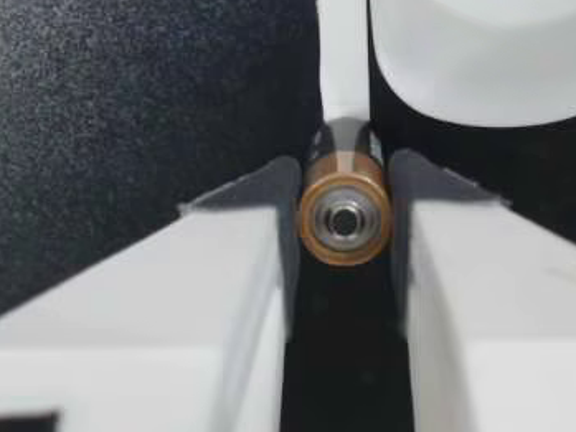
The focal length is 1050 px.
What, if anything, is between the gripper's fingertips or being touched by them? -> A battery with a copper-coloured end is between the fingertips.
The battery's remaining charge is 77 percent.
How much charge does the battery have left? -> The battery has 77 percent of its charge left.
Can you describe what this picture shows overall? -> Two pale gripper fingers with dark grey pads reach in from the bottom of the view, with a copper-coloured battery between their tips. Behind it are a narrow white strip and part of a rounded white object. The background is a dark, speckled surface.
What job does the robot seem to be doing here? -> Picking up or placing a battery.
What depth does the camera see the spot at column 251, row 70 at? Answer in centimeters. A rough figure will do. Digits only. -> 19
What is the depth value of the spot at column 329, row 231? Answer in centimeters. A rough figure will do. Digits only. -> 13
how far away is the spot at column 329, row 231 from the spot at column 251, row 70
Answer in centimeters. A rough figure will do. Digits only. -> 7
Report the depth value at the battery @ column 344, row 215. Answer in centimeters. A rough figure will do. Digits only. -> 13
